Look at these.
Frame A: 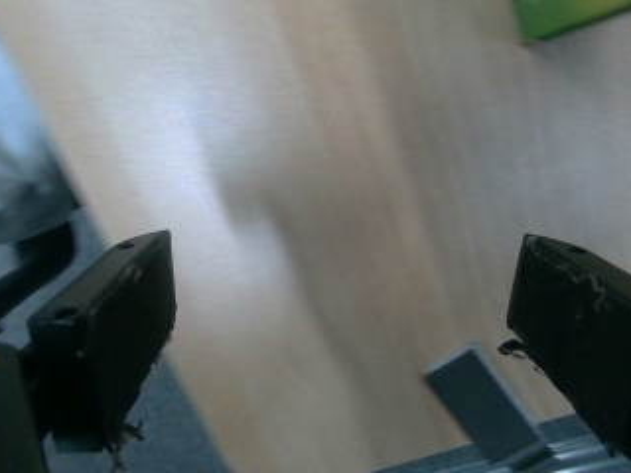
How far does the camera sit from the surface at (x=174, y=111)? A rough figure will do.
about 129 mm
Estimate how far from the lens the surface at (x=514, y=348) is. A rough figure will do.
about 151 mm
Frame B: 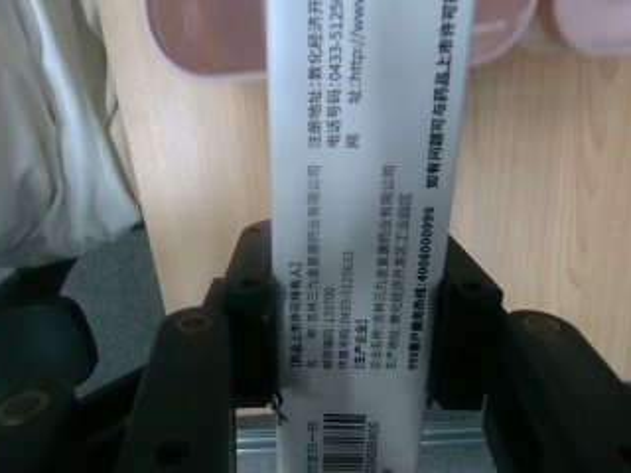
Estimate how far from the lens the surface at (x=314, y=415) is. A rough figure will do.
about 89 mm
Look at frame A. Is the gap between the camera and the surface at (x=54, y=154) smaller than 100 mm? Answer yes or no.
no
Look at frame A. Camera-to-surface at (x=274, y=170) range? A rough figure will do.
about 134 mm
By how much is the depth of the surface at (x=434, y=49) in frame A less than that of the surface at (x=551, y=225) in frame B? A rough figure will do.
226 mm
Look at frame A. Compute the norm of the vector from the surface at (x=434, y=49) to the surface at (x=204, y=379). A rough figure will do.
about 133 mm
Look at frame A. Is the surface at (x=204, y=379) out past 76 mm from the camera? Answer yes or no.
yes
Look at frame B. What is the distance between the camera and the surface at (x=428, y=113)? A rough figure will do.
about 70 mm
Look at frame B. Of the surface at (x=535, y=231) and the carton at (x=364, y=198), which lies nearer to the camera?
the carton at (x=364, y=198)
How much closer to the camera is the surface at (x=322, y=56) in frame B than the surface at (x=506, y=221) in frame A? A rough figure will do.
72 mm
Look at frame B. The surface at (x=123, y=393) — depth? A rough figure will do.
about 68 mm
